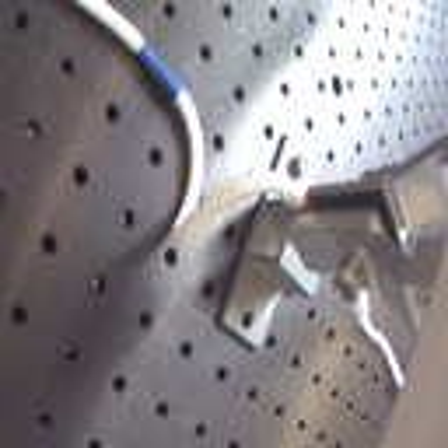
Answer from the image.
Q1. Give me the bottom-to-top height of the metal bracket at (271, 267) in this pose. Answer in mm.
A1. 28 mm

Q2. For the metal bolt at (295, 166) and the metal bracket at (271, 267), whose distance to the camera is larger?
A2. the metal bolt

